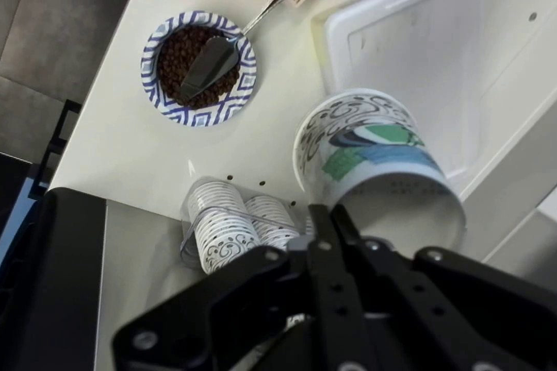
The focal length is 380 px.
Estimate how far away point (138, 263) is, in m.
0.524
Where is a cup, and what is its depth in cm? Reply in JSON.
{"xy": [366, 168], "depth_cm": 16.0}
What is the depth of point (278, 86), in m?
0.579
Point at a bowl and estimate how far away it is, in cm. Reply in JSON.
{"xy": [208, 116], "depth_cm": 54.0}
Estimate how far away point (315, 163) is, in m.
0.187
